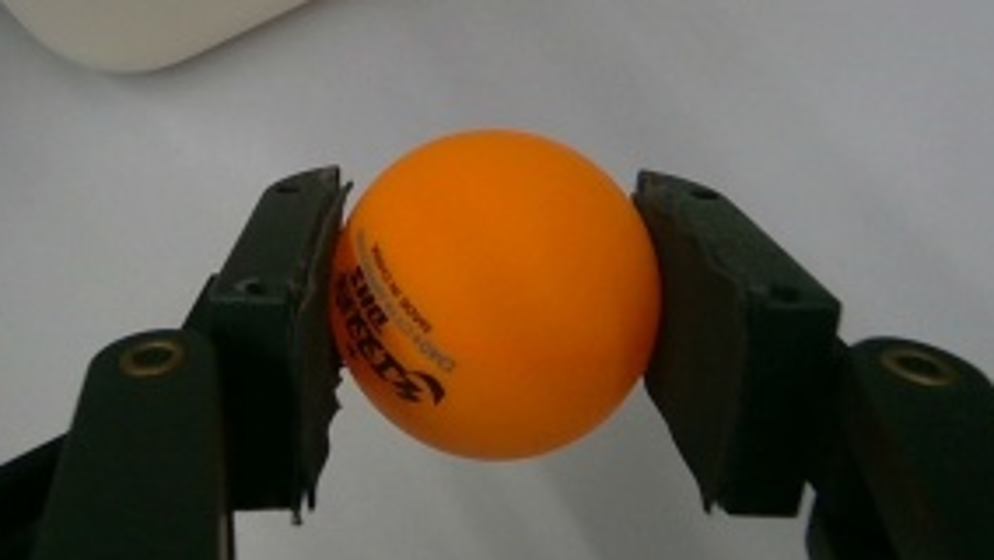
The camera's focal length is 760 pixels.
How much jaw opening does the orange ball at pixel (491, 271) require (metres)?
0.036 m.
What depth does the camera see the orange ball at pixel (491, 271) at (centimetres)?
7.8 cm.
